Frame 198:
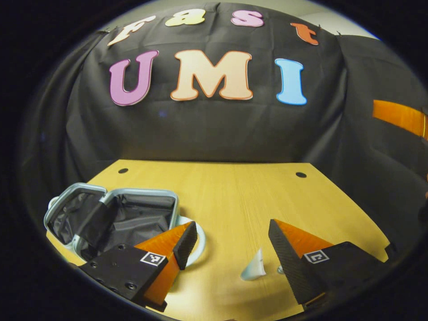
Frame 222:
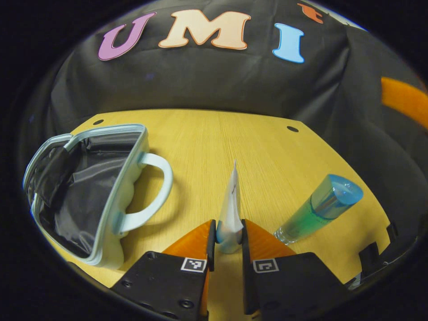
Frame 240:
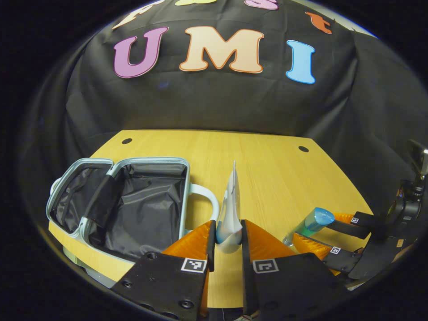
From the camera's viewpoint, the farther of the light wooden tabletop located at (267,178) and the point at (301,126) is the point at (301,126).
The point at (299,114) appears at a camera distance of 567 millimeters.
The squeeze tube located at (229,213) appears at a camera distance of 105 millimeters.
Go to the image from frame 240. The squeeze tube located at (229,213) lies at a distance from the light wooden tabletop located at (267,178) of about 346 millimeters.
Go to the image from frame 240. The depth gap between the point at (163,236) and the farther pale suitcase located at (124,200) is 64 millimeters.
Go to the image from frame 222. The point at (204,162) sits 293 millimeters from the camera.
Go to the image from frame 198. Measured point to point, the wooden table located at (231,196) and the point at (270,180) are 184 millimeters apart.
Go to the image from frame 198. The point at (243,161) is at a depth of 683 millimeters.
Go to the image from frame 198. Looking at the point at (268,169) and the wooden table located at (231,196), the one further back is the point at (268,169).
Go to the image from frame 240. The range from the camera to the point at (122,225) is 257 millimeters.
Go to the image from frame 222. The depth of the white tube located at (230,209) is 106 millimeters.
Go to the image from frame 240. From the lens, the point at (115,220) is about 265 millimeters away.
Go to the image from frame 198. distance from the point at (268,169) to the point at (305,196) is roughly 233 millimeters
